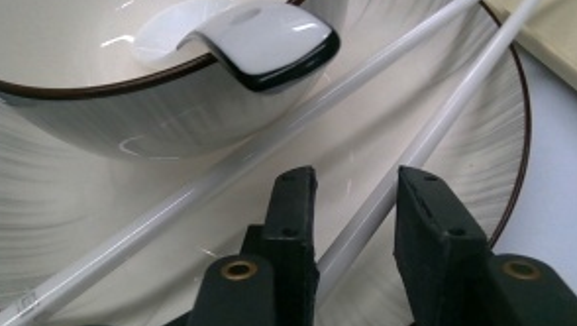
Check whether the camera can see a white spoon.
yes
Where in the image can you see a striped plate?
(x=446, y=91)
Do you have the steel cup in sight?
no
